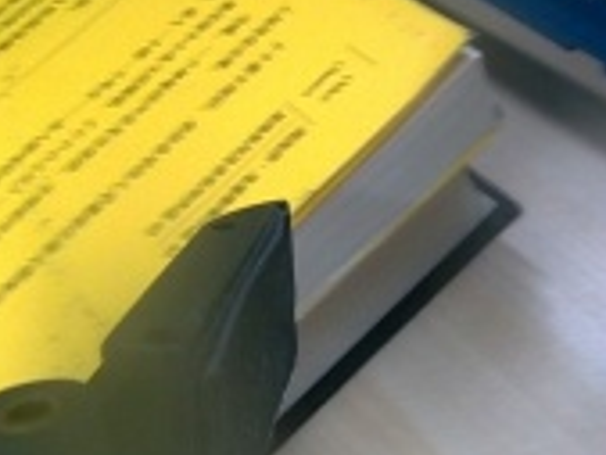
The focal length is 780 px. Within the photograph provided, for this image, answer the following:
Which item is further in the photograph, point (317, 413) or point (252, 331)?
point (317, 413)

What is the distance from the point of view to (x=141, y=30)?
167 millimetres

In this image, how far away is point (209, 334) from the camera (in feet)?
0.242

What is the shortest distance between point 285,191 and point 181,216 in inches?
0.64

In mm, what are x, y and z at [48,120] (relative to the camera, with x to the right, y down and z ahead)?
(-49, -21, 164)

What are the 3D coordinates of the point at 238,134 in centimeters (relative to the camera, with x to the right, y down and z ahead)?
(-1.1, -1.7, 14.4)

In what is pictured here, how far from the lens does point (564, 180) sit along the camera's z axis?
16.8cm

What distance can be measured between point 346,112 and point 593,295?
0.208 ft

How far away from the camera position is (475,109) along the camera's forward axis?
13.8 cm

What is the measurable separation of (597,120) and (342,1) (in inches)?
2.65

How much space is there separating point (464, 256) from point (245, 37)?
64 mm

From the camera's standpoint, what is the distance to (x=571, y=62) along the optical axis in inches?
7.19

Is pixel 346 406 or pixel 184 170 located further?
pixel 346 406

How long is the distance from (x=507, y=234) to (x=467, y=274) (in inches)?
0.49

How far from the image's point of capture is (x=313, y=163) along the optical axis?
0.435 ft

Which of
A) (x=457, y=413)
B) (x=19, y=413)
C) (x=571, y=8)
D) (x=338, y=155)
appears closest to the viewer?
(x=19, y=413)

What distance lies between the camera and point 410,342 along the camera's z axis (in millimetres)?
163

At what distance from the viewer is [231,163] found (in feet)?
0.440

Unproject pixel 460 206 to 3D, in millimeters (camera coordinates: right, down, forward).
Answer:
(35, -5, 171)

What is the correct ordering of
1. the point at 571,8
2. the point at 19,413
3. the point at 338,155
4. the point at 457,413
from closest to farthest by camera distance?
the point at 19,413
the point at 338,155
the point at 457,413
the point at 571,8

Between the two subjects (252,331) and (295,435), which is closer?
(252,331)

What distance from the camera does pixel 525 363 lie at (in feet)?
0.495
